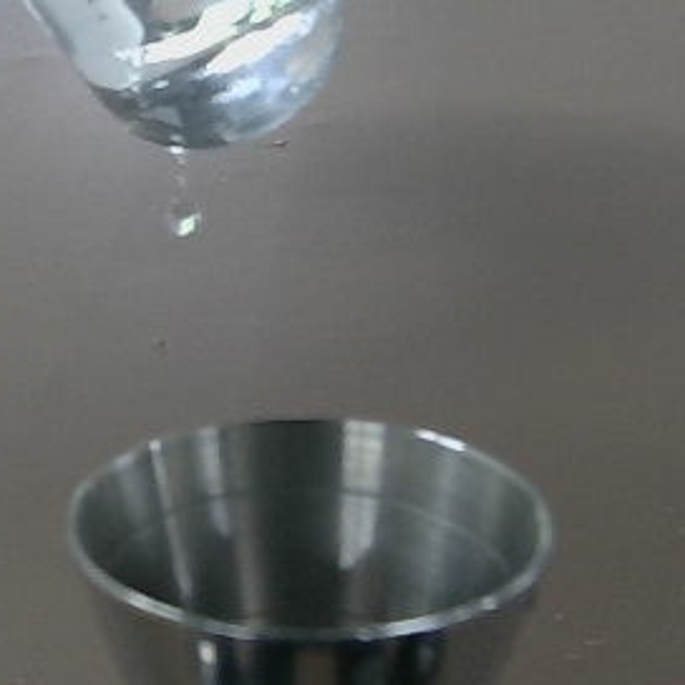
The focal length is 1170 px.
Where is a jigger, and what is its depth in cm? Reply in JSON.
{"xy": [313, 585], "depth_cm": 13.4}
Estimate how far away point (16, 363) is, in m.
0.498
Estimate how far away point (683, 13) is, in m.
0.796
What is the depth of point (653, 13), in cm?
80.2
